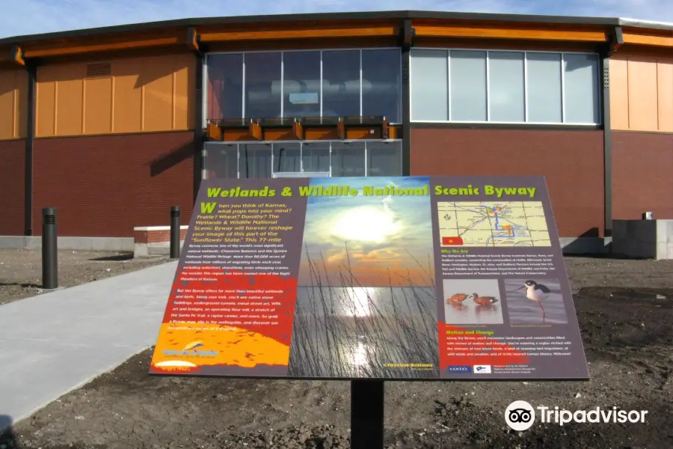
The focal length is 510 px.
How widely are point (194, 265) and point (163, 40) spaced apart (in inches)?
728

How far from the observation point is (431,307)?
8.61ft

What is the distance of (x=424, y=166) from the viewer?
18.6m

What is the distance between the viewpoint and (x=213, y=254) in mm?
2910

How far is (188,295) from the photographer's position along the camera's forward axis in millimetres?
2766

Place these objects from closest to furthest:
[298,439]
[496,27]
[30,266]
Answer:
[298,439] → [30,266] → [496,27]

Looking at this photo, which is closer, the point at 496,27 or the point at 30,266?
the point at 30,266

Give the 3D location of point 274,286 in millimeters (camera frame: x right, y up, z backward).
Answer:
(-330, -334, -2742)

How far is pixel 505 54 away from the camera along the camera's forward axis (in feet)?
61.5

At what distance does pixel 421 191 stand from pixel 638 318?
18.5ft

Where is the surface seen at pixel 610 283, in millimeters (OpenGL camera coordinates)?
(5622, -1204, -10508)

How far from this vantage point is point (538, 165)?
1862 centimetres

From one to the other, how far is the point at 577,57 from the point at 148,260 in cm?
1644

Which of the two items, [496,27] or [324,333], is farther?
[496,27]

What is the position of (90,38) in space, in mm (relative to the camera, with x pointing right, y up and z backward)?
(-9463, 7137, -19672)

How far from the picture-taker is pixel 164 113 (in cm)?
1953

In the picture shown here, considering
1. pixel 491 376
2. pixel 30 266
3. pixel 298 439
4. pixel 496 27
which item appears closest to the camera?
pixel 491 376

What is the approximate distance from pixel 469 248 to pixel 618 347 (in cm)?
410

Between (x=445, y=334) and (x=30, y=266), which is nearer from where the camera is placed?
(x=445, y=334)

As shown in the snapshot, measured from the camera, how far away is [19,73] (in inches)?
832

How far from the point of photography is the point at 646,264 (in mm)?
13969

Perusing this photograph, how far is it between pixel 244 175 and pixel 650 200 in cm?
1528

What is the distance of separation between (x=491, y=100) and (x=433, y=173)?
3.55 metres
